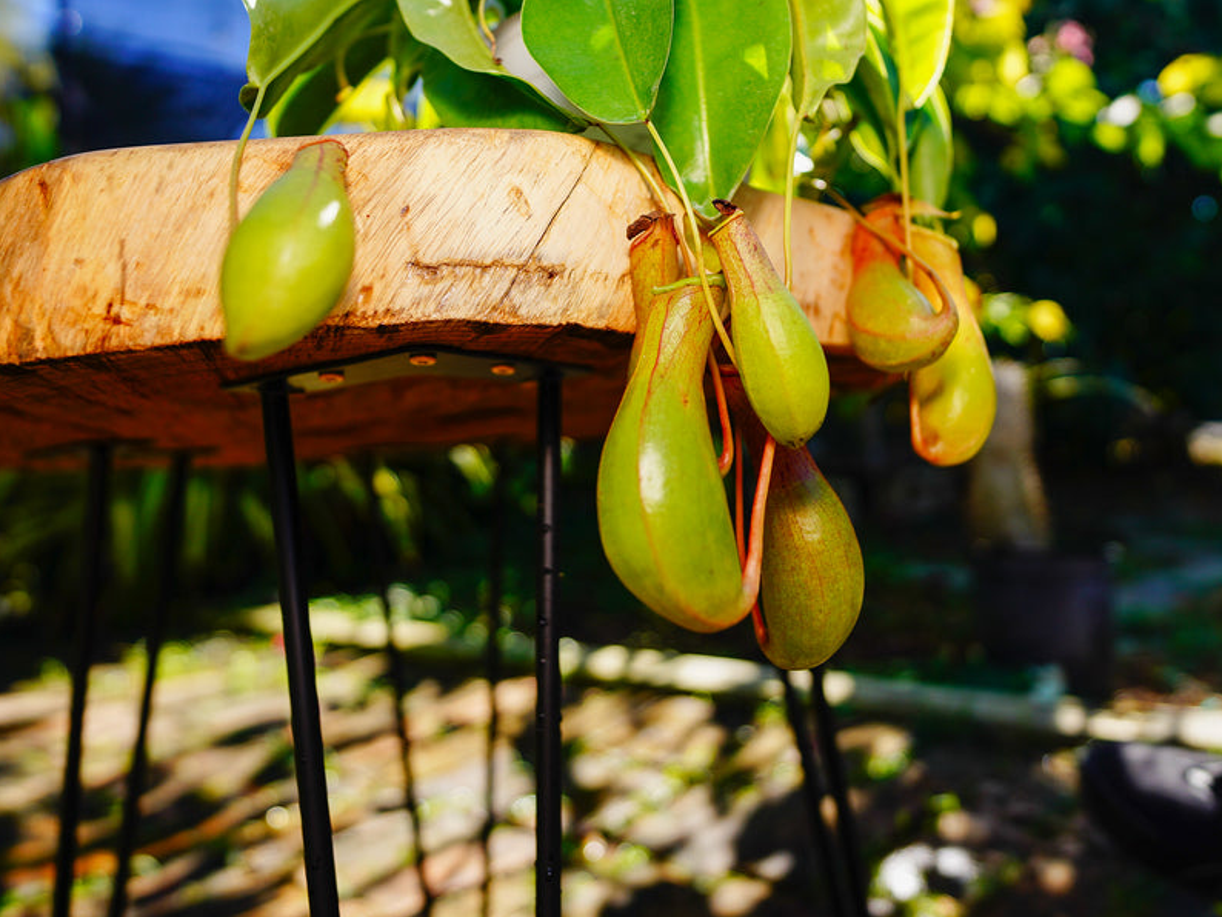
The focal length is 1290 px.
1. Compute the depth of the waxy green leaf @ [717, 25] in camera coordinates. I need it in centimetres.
around 50.0 cm
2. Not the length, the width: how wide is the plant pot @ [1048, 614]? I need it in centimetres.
around 21.8 cm
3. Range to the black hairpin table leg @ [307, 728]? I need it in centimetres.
around 48.9 cm
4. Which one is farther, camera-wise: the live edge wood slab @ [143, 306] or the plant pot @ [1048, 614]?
the plant pot
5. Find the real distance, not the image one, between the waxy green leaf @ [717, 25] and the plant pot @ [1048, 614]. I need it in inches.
around 54.0 in
